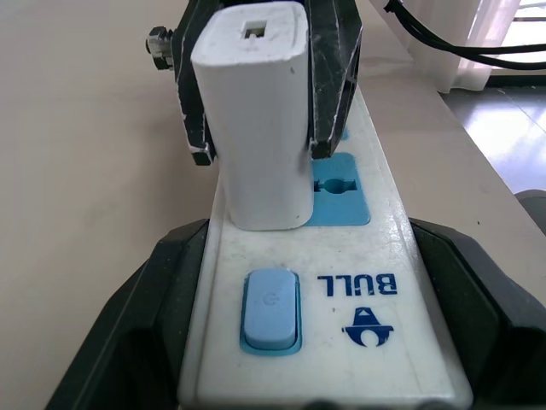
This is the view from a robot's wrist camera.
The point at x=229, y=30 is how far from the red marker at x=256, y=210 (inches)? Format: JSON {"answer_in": null}
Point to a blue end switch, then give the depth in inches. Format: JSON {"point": [270, 310], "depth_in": 2.8}
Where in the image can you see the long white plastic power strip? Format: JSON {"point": [375, 257]}
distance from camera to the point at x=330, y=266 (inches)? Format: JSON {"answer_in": 3.2}
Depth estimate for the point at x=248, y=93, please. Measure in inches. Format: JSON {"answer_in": 2.5}
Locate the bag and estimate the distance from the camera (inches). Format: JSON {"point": null, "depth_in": null}
